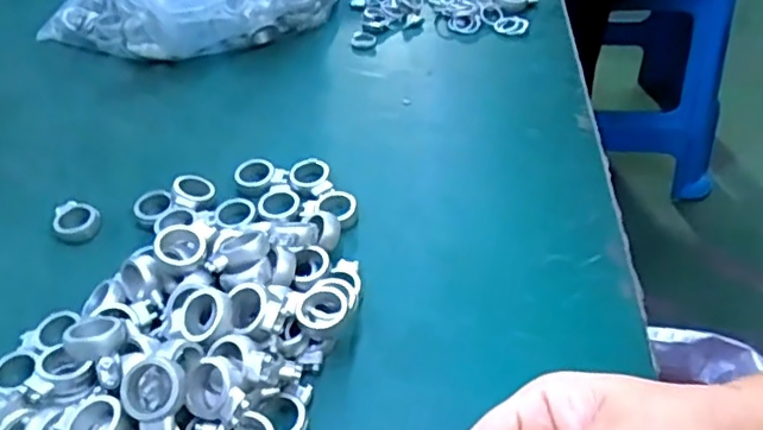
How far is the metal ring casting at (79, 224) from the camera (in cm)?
42.3
